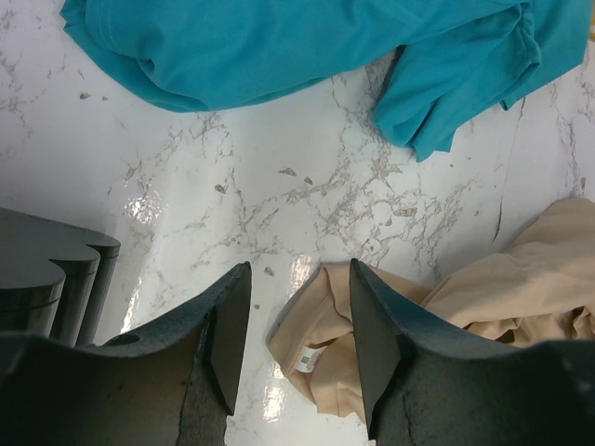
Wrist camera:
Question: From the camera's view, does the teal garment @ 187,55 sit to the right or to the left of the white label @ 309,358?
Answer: left

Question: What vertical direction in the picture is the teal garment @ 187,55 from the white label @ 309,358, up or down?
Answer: up

